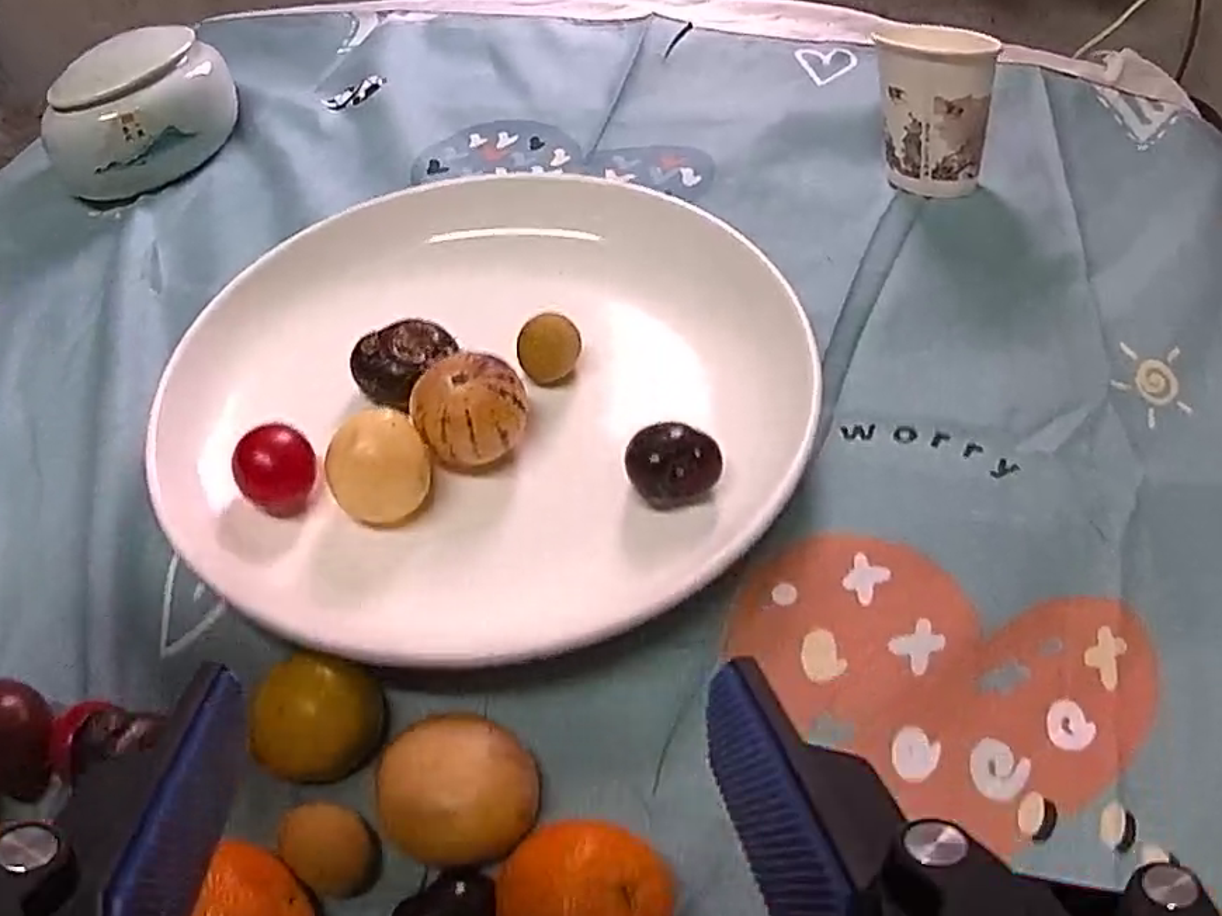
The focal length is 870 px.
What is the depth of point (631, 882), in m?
0.19
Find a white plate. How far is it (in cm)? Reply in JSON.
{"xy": [537, 555], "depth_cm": 29.0}
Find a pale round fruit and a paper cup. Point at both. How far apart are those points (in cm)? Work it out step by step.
Pale round fruit: pixel (460, 783), depth ≈ 21.8 cm
Paper cup: pixel (934, 73), depth ≈ 35.2 cm
Offset in the image plane ≈ 35.5 cm
Depth offset = 35.2 - 21.8 = 13.4 cm
Straight-line distance = √(offset in the image plane² + depth offset²) = √(35.5² + 13.4²) = 37.9 cm
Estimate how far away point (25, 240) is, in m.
0.51
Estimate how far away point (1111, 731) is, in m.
0.21
